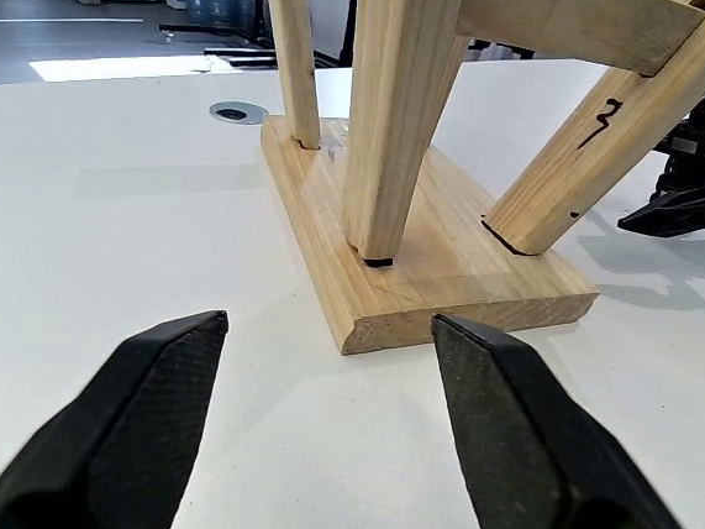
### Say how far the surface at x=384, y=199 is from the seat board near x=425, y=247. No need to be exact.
6 centimeters.

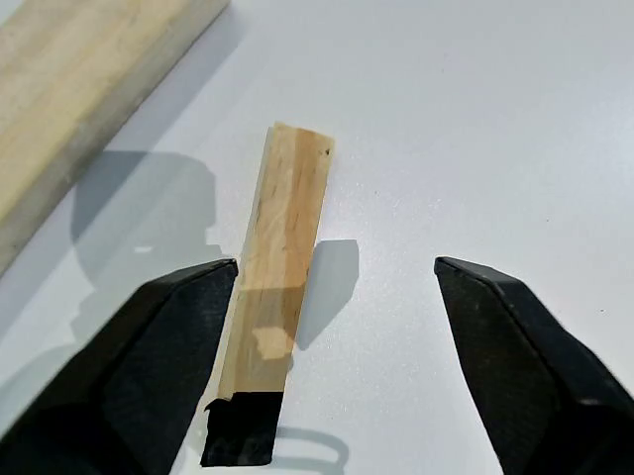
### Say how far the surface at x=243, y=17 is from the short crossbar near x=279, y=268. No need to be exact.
10 centimeters.

